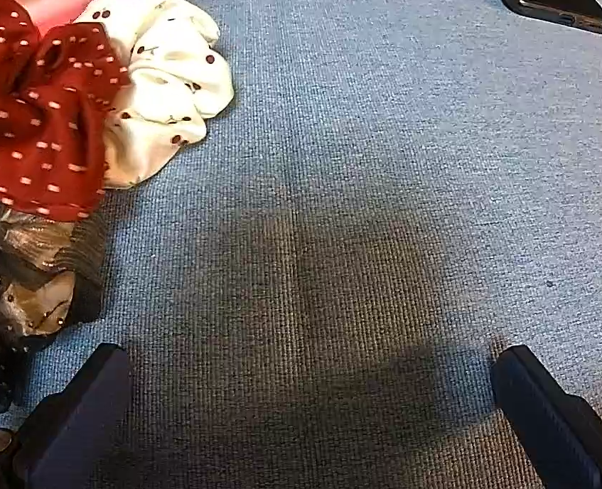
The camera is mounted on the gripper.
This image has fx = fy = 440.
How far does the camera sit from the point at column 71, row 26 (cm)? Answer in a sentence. Seen from the camera, the point at column 71, row 26 lies at a depth of 12.0 centimetres.
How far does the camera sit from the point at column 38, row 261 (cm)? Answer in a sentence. Seen from the camera, the point at column 38, row 261 lies at a depth of 10.4 centimetres.
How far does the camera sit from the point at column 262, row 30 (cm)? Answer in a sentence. Seen from the camera, the point at column 262, row 30 lies at a depth of 20.0 centimetres.
